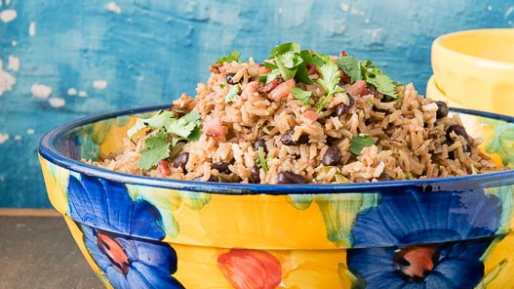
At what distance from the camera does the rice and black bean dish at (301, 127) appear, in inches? 28.9 inches.
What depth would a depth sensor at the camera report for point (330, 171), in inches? 28.6 inches.
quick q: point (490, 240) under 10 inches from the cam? No.
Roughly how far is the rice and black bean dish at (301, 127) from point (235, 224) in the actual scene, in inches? 2.5 inches.
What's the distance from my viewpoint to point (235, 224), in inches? 27.6 inches.
